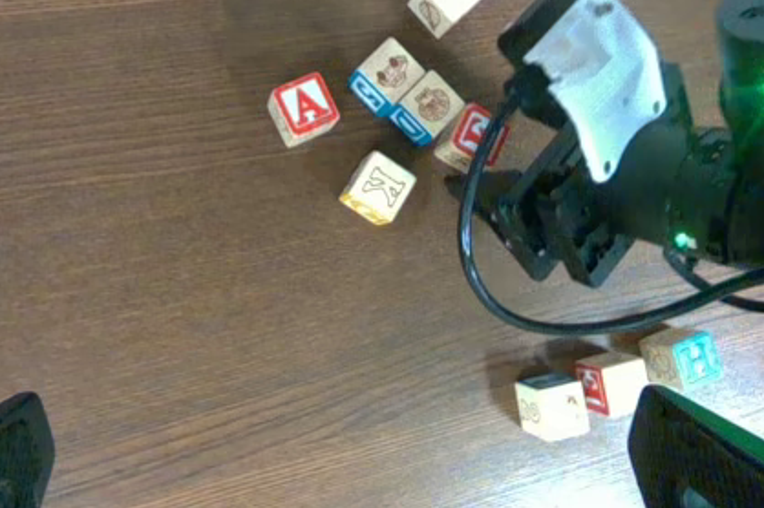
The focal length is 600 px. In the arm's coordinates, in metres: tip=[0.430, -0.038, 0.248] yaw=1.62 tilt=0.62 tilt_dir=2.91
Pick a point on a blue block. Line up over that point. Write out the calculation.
Blue block: pixel (373, 99)
Spot straight below the gripper: (255, 328)
Gap right in the picture ≈ 0.067 m
Gap up in the picture ≈ 0.139 m
Picture right, in the arm's axes = (cos(yaw), sin(yaw)) = (cos(1.62), sin(1.62)) = (-0.049, 0.999)
Picture up, in the arm's axes = (-sin(yaw), cos(yaw)) = (-0.999, -0.049)
Move = gap right * picture right + gap up * picture up = 0.067 * (-0.049, 0.999) + 0.139 * (-0.999, -0.049) = (-0.142, 0.060) m
Target = tip + move = (0.430, -0.038) + (-0.142, 0.060) = (0.288, 0.022) m
Length of the move = sqrt((-0.142)^2 + 0.060^2) = 0.154 m
Already lined up (within 0.02 m)? 0.154 >= 0.02, so no
